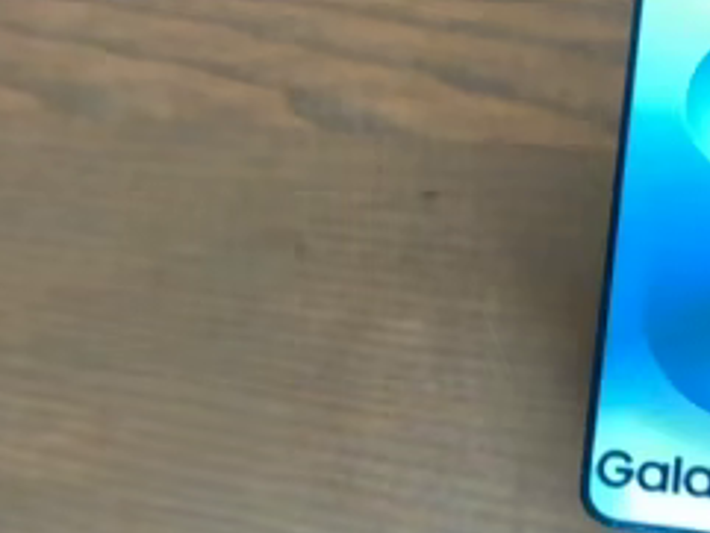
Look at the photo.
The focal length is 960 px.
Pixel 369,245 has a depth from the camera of 255 mm.
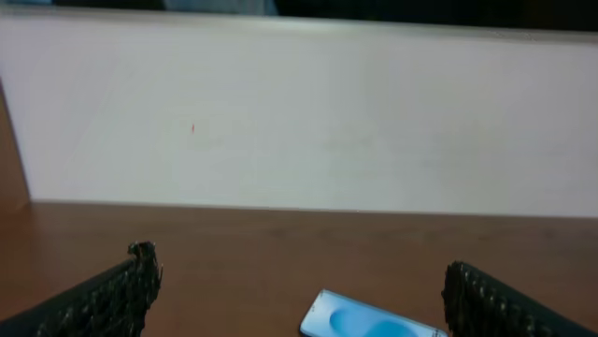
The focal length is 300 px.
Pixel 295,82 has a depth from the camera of 563 mm.
